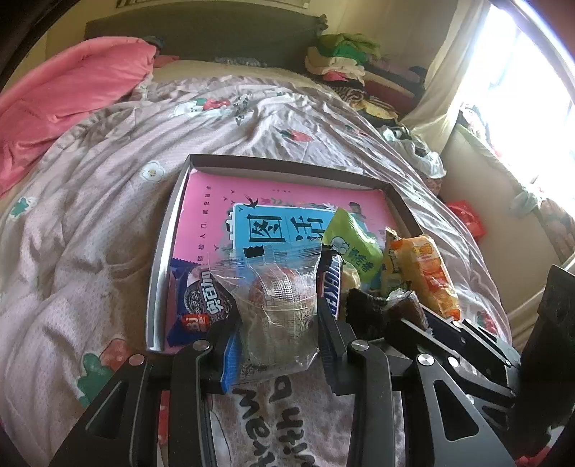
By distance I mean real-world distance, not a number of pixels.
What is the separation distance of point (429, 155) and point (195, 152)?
4.451 feet

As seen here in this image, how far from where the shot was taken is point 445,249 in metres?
0.29

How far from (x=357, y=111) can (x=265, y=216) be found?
1.48 meters

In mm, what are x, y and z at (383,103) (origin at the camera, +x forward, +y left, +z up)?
(1290, -748, 1069)

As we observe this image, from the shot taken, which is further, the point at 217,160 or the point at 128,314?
the point at 217,160

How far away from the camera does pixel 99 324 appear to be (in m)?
0.12

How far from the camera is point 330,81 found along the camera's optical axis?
1.21m

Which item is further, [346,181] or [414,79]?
[414,79]

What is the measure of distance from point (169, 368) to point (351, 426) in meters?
0.16

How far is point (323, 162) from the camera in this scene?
1.235 ft

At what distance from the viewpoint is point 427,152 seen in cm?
107.7

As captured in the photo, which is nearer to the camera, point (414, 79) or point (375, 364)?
point (375, 364)

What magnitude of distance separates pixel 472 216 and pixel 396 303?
1.55 meters

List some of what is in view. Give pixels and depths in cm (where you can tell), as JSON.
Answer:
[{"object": "clear packet", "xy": [278, 305]}, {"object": "tray", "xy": [160, 272], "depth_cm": 15.6}]

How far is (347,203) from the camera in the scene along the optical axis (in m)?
0.30

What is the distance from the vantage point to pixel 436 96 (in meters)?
1.06

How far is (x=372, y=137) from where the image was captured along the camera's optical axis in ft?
1.81

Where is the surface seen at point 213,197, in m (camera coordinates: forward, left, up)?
(0.240, 0.079, 0.055)
